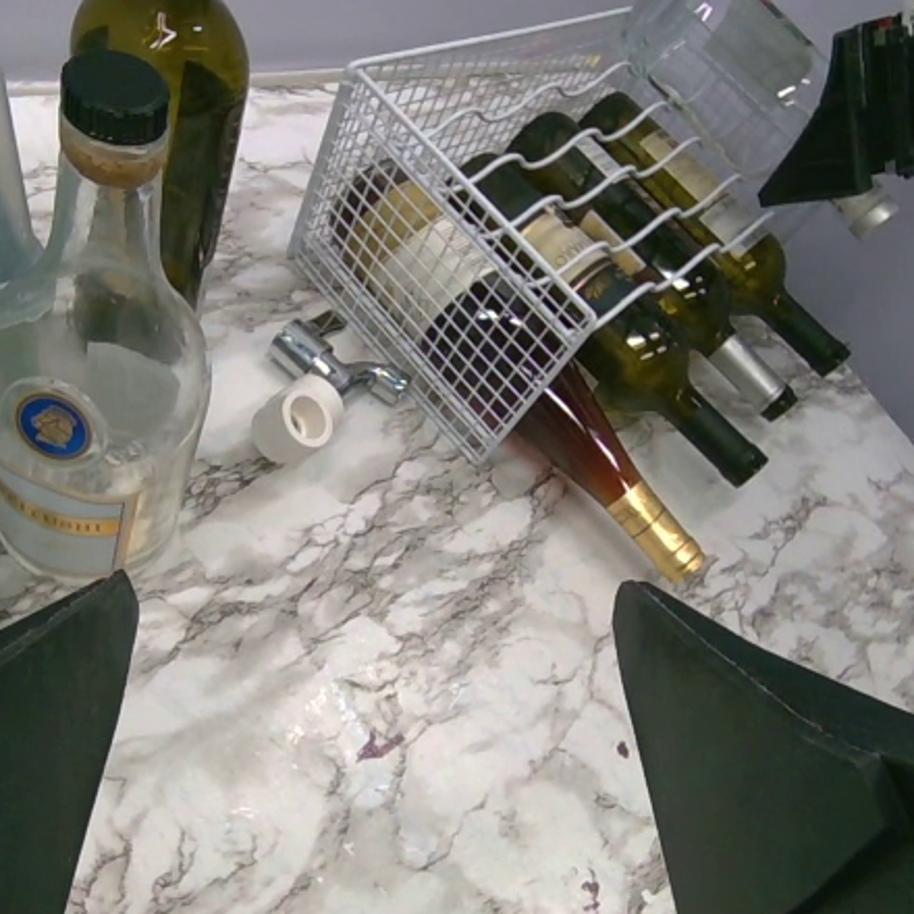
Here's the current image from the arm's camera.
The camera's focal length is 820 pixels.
In this photo, the way the marble seen at (372, 782) must go, left or right, to reach the gold-capped bottle seen at (183, 30) is left.
For the marble seen at (372, 782) versus the gold-capped bottle seen at (183, 30) in the camera frame, the vertical direction is down.
